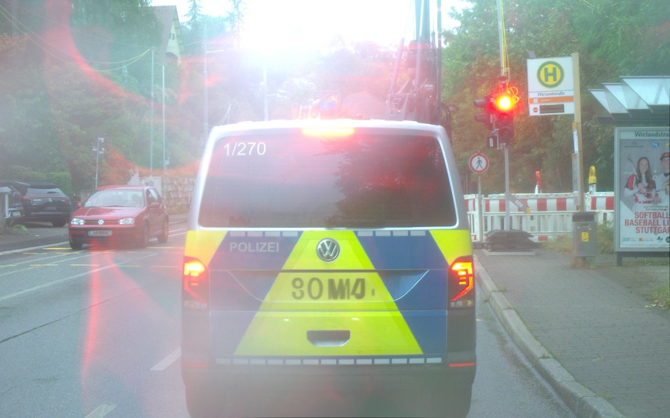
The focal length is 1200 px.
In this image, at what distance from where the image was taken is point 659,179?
19.0 metres

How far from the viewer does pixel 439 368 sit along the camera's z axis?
7.03 m

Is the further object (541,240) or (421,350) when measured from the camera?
(541,240)

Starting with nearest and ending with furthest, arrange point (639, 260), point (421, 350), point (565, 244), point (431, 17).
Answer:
point (421, 350)
point (639, 260)
point (565, 244)
point (431, 17)

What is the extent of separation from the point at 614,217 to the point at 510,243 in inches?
84.4

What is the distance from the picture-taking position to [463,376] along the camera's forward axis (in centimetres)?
698

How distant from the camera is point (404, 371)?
6.99 meters

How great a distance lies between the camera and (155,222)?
89.0 feet

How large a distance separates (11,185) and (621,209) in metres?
18.7

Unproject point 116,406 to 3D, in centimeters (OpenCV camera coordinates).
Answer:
(-152, 141, 841)

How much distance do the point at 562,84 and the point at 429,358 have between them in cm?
1273

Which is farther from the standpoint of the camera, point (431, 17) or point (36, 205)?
point (431, 17)

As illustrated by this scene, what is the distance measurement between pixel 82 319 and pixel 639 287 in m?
7.22

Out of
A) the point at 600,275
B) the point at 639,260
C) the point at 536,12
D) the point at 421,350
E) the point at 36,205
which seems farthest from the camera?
the point at 36,205

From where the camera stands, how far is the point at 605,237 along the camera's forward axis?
22859 mm

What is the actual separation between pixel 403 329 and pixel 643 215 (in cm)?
1285

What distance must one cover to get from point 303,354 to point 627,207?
12827 millimetres

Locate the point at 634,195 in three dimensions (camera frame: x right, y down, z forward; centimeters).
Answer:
(480, -14, 1900)

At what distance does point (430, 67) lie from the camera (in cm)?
5669

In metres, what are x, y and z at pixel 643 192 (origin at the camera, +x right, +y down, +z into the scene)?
(4.93, -0.20, 18.99)

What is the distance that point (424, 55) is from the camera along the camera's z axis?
57.5 metres

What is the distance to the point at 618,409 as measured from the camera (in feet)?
24.6

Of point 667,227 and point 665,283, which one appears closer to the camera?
point 665,283
